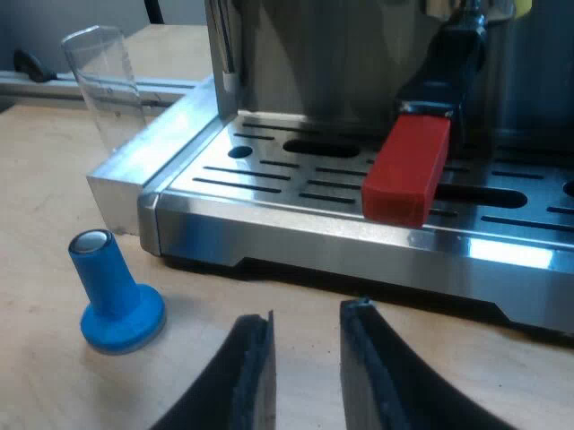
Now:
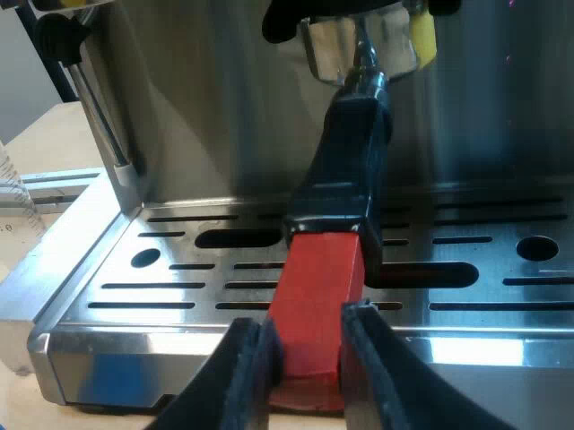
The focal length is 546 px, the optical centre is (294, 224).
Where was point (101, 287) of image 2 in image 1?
[202, 167]
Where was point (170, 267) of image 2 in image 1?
[261, 161]
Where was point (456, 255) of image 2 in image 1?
[510, 185]
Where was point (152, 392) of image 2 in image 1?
[235, 254]
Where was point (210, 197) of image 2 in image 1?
[296, 114]
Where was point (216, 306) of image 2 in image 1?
[299, 195]
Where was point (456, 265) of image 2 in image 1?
[509, 192]
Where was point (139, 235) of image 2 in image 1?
[234, 134]
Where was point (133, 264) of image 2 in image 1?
[229, 155]
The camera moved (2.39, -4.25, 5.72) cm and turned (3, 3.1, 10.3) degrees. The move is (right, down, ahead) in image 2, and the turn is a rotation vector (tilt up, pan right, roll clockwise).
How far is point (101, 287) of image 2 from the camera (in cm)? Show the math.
Match in image 1: (202, 167)
Lens distortion: small
Corrected for the turn = (202, 167) rotated by (-3, -3.1, -10.3) degrees = (166, 215)
Parallax in y = 215 − 287 = -72 px
Pixels from centre = 215 − 224 = -9 px
Depth = (focal length × move down − pixels from centre × move ahead) ÷ parallax = (546 × (-4.25) − (-9) × 5.72) ÷ (-72) = (-2320.5 − (-51.48)) ÷ (-72) = -2269.02 ÷ (-72) = 31.5 cm
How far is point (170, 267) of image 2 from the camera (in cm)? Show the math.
Match in image 1: (261, 161)
Lens distortion: small
Corrected for the turn = (261, 161) rotated by (-3, -3.1, -10.3) degrees = (223, 199)
Parallax in y = 199 − 267 = -68 px
Pixels from centre = 199 − 224 = -25 px
Depth = (focal length × move down − pixels from centre × move ahead) ÷ parallax = (546 × (-4.25) − (-25) × 5.72) ÷ (-68) = (-2320.5 − (-143)) ÷ (-68) = -2177.5 ÷ (-68) = 32.0 cm
